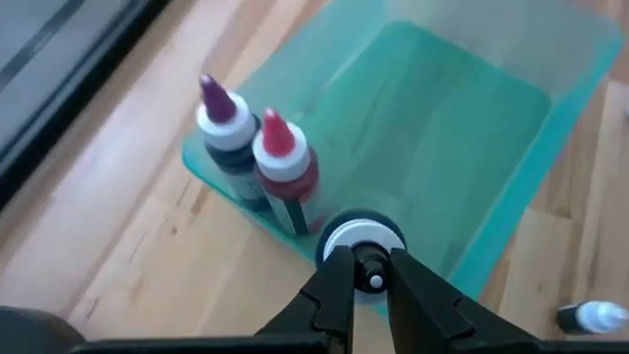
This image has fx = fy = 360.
Operator: If this photo were flipped vertically, would the white cap at (602, 315) appear on the left or right side of the gripper?
Robot: right
Operator: To get the green tray at (433, 91) more centred, should the arm rotate the camera a bit left?
Robot: no
Operator: Which way should the green tray at (433, 91) slide to reach the nearer side edge of the photo, right or left?
Robot: right
Operator: Seen from the wrist camera, if a straight sideways move brings the gripper against the white cap at (602, 315), which side of the white cap at (602, 315), left or right, gets touched?
Robot: left
